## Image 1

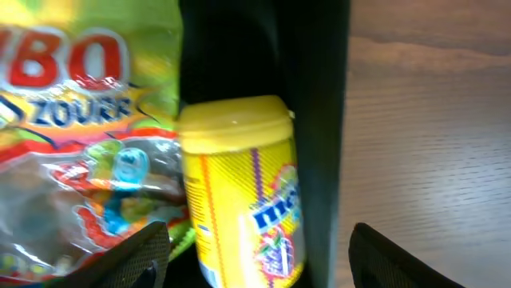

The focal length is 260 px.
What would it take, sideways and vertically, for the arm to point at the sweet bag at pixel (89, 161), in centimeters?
left: 8.5 cm, up: 0.7 cm
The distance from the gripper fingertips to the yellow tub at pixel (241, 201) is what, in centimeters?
about 2.2 cm
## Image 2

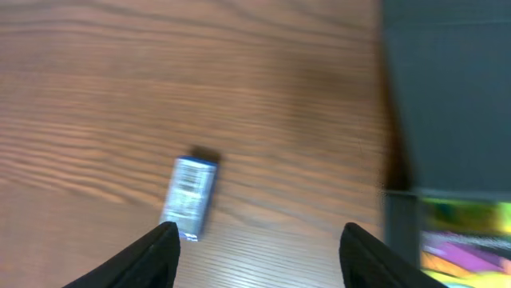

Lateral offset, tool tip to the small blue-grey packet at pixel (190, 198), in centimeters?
left: 6.5 cm
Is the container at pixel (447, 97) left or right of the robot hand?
right
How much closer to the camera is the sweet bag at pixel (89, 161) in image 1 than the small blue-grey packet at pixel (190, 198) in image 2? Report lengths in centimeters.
12.0 cm
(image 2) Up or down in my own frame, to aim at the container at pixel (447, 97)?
up
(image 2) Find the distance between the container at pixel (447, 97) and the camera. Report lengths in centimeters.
about 20.3 cm
